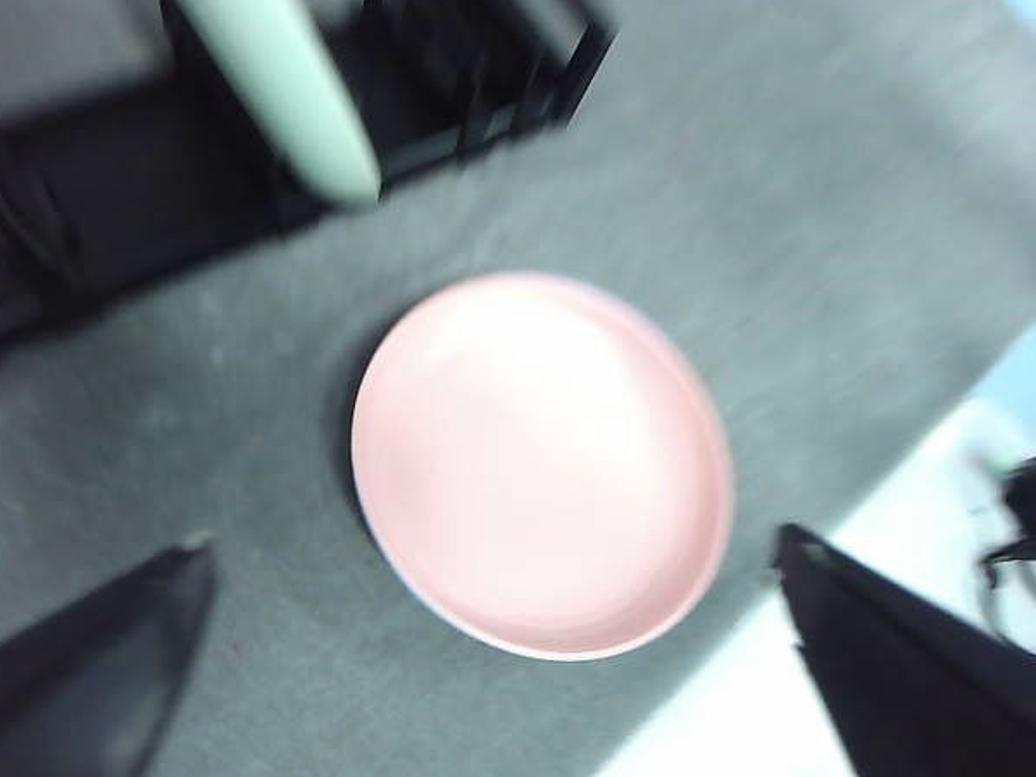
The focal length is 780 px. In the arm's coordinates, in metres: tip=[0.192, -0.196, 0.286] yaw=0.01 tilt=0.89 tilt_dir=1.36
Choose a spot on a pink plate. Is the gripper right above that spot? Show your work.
Pink plate: pixel (540, 460)
Where the gripper would land: (351, 713)
Offset right in the image ≈ 0.090 m
Offset up in the image ≈ 0.124 m
Image right, in the arm's axes = (cos(yaw), sin(yaw)) = (cos(0.01), sin(0.01)) = (1.000, 0.010)
Image up, in the arm's axes = (-sin(yaw), cos(yaw)) = (-0.010, 1.000)
Move = offset right × image right + offset up × image up = 0.090 × (1.000, 0.010) + 0.124 × (-0.010, 1.000) = (0.089, 0.125) m
Goal = tip + move = (0.192, -0.196) + (0.089, 0.125) = (0.281, -0.071) m
Length of the move = √(0.089² + 0.125²) = 0.153 m
Lined up (within 0.02 m)? 0.153 ≥ 0.02, so no
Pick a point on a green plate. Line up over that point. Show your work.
Green plate: pixel (276, 62)
Where the gripper would land: (351, 713)
Offset right in the image ≈ -0.058 m
Offset up in the image ≈ 0.202 m
Image right, in the arm's axes = (cos(yaw), sin(yaw)) = (cos(0.01), sin(0.01)) = (1.000, 0.010)
Image up, in the arm's axes = (-sin(yaw), cos(yaw)) = (-0.010, 1.000)
Move = offset right × image right + offset up × image up = -0.058 × (1.000, 0.010) + 0.202 × (-0.010, 1.000) = (-0.060, 0.201) m
Goal = tip + move = (0.192, -0.196) + (-0.060, 0.201) = (0.132, 0.005) m
Length of the move = √((-0.060)² + 0.201²) = 0.210 m
Already lined up (within 0.02 m)? 0.210 ≥ 0.02, so no
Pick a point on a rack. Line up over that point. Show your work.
Rack: pixel (107, 190)
Where the gripper would land: (351, 713)
Offset right in the image ≈ -0.150 m
Offset up in the image ≈ 0.250 m
Image right, in the arm's axes = (cos(yaw), sin(yaw)) = (cos(0.01), sin(0.01)) = (1.000, 0.010)
Image up, in the arm's axes = (-sin(yaw), cos(yaw)) = (-0.010, 1.000)
Move = offset right × image right + offset up × image up = -0.150 × (1.000, 0.010) + 0.250 × (-0.010, 1.000) = (-0.152, 0.248) m
Goal = tip + move = (0.192, -0.196) + (-0.152, 0.248) = (0.040, 0.052) m
Length of the move = √((-0.152)² + 0.248²) = 0.291 m
Already lined up (within 0.02 m)? 0.291 ≥ 0.02, so no
